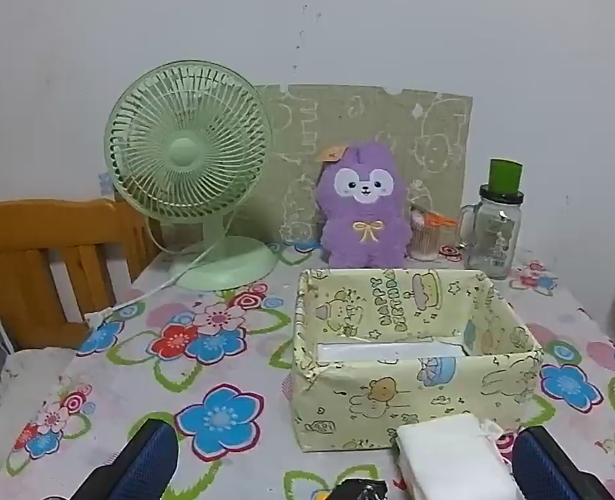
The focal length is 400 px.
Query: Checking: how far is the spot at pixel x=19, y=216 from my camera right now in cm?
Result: 70.3 cm
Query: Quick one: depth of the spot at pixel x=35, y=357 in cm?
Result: 56.2 cm
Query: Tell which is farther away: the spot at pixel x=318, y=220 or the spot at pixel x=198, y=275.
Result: the spot at pixel x=318, y=220
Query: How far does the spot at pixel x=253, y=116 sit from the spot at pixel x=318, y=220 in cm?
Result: 29.0 cm
